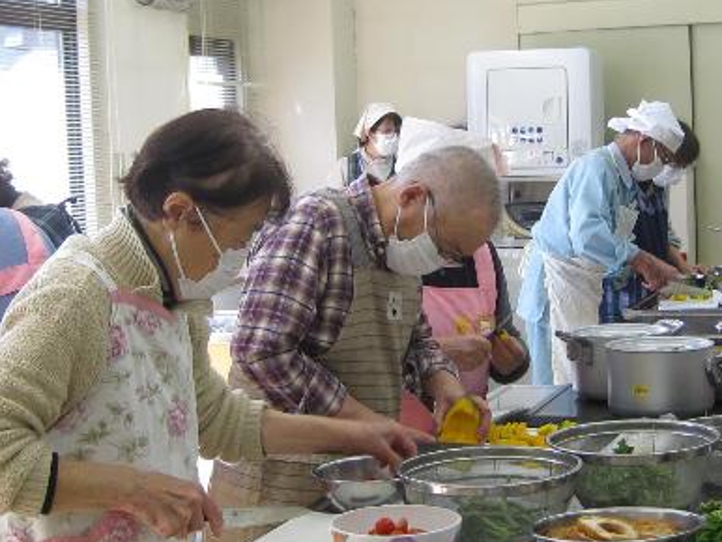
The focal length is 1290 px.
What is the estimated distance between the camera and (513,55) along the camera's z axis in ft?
22.6

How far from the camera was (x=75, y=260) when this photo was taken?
1867 mm

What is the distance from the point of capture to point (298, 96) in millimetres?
7507

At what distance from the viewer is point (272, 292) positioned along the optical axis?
2.40 meters

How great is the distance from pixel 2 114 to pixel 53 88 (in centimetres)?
38

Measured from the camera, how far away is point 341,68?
7549 mm

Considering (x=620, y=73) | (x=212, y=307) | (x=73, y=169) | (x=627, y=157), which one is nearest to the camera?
(x=212, y=307)

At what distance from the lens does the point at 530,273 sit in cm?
532

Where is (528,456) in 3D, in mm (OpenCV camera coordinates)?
(276, 307, 2123)

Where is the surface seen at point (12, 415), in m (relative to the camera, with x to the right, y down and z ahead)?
(-0.45, 0.19, 1.72)

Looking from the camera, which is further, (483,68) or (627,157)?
(483,68)

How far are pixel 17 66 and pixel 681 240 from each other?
11.9ft

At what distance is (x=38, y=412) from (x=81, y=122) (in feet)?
14.5

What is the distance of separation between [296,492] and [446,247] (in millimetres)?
539

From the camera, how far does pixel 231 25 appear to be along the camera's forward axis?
23.8ft

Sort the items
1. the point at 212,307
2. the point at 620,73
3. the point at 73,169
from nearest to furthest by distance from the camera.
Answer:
the point at 212,307, the point at 73,169, the point at 620,73

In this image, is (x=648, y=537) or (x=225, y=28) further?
(x=225, y=28)

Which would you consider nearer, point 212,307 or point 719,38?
point 212,307

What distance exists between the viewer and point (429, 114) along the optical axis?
7.61m

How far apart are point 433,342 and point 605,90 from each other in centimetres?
476

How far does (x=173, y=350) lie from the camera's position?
2.00 m

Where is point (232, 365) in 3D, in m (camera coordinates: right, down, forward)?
(-0.24, 0.18, 2.52)

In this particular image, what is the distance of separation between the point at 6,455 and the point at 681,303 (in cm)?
338
